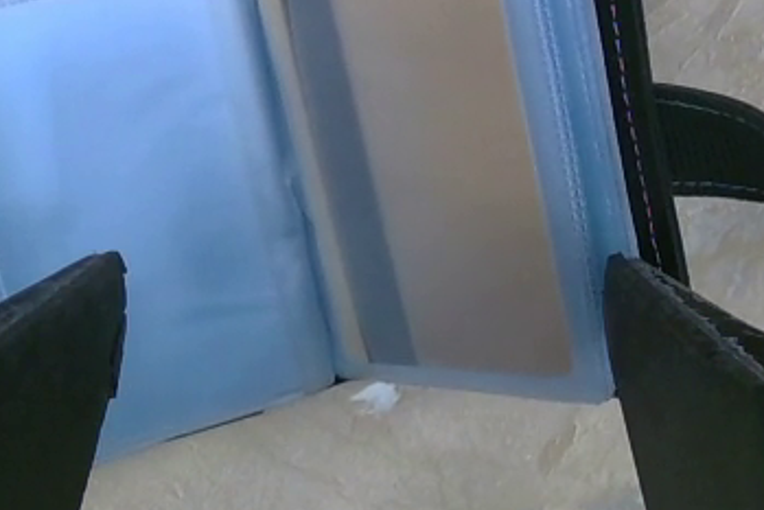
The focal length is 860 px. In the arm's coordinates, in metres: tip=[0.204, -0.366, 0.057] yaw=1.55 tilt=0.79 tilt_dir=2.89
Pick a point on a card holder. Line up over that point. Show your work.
Card holder: at (346, 128)
Going straight down, the gripper lands at: (337, 243)
Offset right in the picture ≈ 0.001 m
Offset up in the picture ≈ 0.024 m
Picture right, in the arm's axes = (cos(yaw), sin(yaw)) = (cos(1.55), sin(1.55)) = (0.021, 1.000)
Picture up, in the arm's axes = (-sin(yaw), cos(yaw)) = (-1.000, 0.021)
Move = offset right × picture right + offset up × picture up = 0.001 × (0.021, 1.000) + 0.024 × (-1.000, 0.021) = (-0.024, 0.002) m
New position = tip + move = (0.204, -0.366) + (-0.024, 0.002) = (0.180, -0.364) m
Length of the move = √((-0.024)² + 0.002²) = 0.024 m
Already lined up (within 0.02 m)? 0.024 ≥ 0.02, so no
